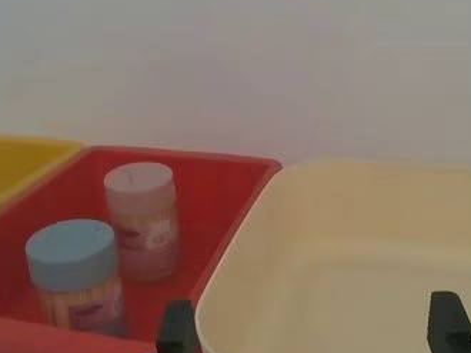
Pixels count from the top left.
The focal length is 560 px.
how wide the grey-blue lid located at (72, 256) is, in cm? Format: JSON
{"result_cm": 4.9}
